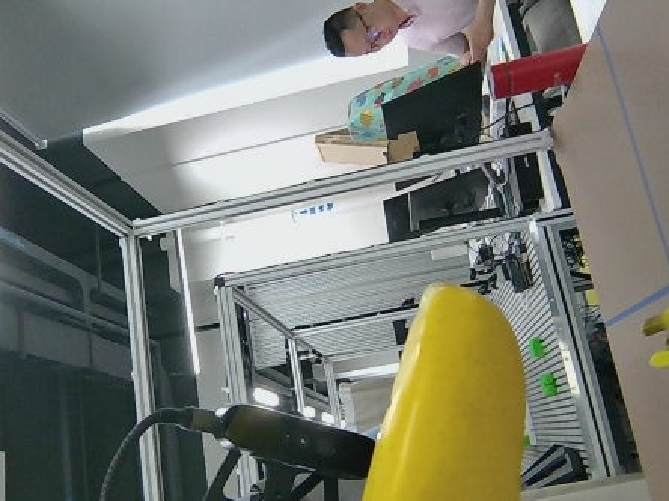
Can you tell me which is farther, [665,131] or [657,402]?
[657,402]

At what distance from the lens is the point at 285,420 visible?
35.4cm

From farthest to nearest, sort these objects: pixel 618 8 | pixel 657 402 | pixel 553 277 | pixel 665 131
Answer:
pixel 553 277
pixel 657 402
pixel 618 8
pixel 665 131

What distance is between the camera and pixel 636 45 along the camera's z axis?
0.935m

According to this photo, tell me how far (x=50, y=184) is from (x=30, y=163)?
0.057 metres

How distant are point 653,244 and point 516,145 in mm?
461

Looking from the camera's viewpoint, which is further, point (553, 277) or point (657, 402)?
point (553, 277)

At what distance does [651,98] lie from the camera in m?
0.925

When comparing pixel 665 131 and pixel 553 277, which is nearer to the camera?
pixel 665 131

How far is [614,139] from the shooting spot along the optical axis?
1094 millimetres

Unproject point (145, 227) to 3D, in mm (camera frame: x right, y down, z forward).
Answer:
(-417, -50, 1508)

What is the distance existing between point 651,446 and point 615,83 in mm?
599

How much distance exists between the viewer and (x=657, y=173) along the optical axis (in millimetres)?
951

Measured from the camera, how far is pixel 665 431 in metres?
1.116

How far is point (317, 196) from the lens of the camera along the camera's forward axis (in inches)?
59.36

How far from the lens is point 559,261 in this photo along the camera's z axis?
1956 millimetres

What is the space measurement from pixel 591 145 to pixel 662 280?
11.56 inches

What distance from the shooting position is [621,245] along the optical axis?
115.1 centimetres

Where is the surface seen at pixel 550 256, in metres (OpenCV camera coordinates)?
(0.591, 0.017, 1.964)

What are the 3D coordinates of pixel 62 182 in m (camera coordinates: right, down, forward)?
(-0.495, -0.124, 1.234)

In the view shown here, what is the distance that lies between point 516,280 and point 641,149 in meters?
1.207

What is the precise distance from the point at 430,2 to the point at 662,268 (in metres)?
1.894

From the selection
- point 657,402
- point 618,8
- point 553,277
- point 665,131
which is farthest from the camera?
point 553,277
